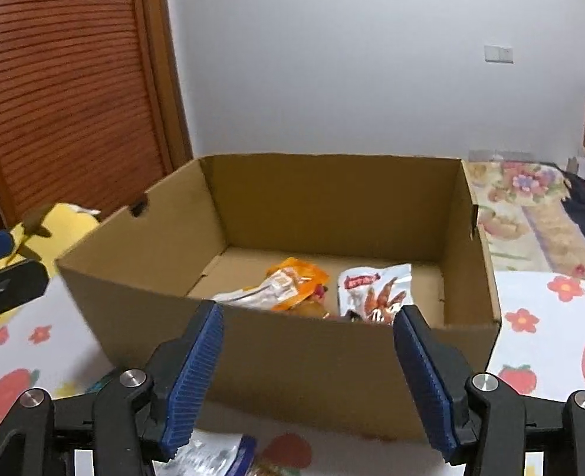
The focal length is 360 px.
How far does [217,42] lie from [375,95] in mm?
1024

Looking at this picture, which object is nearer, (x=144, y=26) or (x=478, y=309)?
(x=478, y=309)

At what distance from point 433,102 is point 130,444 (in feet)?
6.889

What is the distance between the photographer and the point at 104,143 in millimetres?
987

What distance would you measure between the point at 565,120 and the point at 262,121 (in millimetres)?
1880

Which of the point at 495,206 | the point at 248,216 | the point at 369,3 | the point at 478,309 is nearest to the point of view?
the point at 478,309

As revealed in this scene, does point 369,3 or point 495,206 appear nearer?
point 495,206

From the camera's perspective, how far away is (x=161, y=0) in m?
1.782

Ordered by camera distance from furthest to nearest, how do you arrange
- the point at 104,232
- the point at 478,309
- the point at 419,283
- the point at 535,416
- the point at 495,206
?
1. the point at 495,206
2. the point at 419,283
3. the point at 104,232
4. the point at 478,309
5. the point at 535,416

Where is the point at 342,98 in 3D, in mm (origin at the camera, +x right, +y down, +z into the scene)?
(287, -797, 1966)

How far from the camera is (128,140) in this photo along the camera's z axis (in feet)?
3.591

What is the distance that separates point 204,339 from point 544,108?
2.229 m

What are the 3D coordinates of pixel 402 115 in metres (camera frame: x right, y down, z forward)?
(0.625, -0.693, 1.917)

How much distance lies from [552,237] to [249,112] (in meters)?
1.861

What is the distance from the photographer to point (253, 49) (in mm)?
1947

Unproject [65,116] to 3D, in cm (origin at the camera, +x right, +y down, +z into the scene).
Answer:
(-63.7, -32.3, 82.4)

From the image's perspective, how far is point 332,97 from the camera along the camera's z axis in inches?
77.90

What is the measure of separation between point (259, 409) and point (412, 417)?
0.362ft

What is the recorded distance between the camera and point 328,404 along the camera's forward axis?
0.696ft

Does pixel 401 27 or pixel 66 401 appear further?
pixel 401 27

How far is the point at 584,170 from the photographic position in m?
1.438

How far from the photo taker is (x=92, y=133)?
935 mm

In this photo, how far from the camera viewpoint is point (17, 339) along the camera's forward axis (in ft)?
1.094
